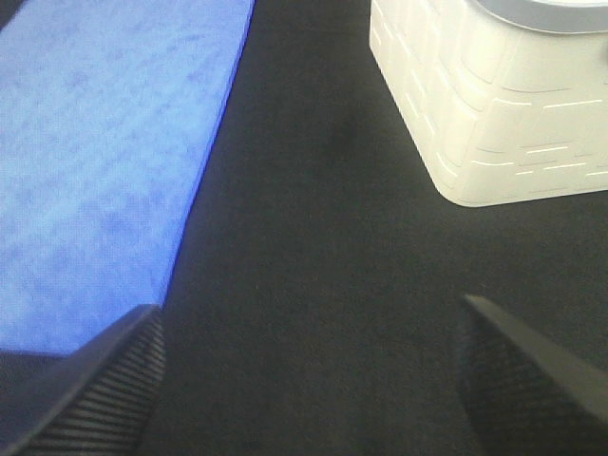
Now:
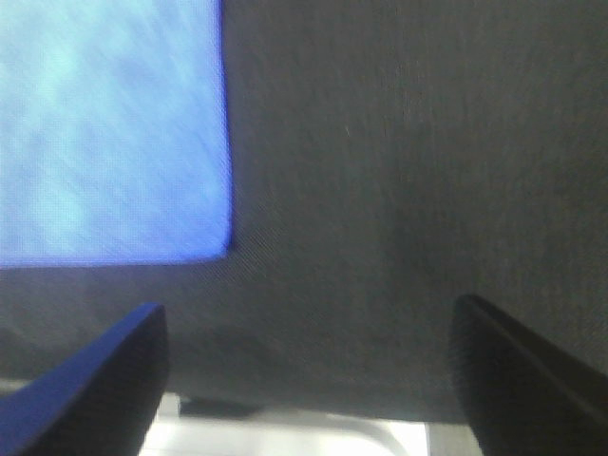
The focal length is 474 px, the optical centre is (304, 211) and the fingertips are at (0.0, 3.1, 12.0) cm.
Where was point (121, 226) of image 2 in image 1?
[58, 325]
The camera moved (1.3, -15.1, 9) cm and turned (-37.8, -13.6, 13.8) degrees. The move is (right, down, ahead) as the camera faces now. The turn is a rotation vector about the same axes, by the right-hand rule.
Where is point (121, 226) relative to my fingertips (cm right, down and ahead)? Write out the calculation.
Same point in image 1: (58, 325)
Lens distortion: small
Corrected for the turn = (58, 325) rotated by (37.8, 13.6, -13.8) degrees = (178, 45)
Parallax in y = 45 - 226 = -181 px
Pixels from centre = 45 - 211 = -166 px
Depth = (focal length · move down - pixels from centre · move ahead) / parallax = (474 · (-15.1) - (-166) · 9) / (-181) = (-7157.4 - (-1494)) / (-181) = -5663.4 / (-181) = 31.3 cm
Right of the camera = (x - centre x) · depth / focal length = (121 - 304) · 31.3 / 474 = -12.1 cm
Down from the camera = (y - centre y) · depth / focal length = (226 - 211) · 31.3 / 474 = 1.0 cm
From the fingertips = (right, down, depth) - fingertips = (-12.1, 1.0, 31.3) - (0.0, 3.1, 12.0) = (-12.1, -2.1, 19.3) cm
Would closing now pinch that exact spot? no
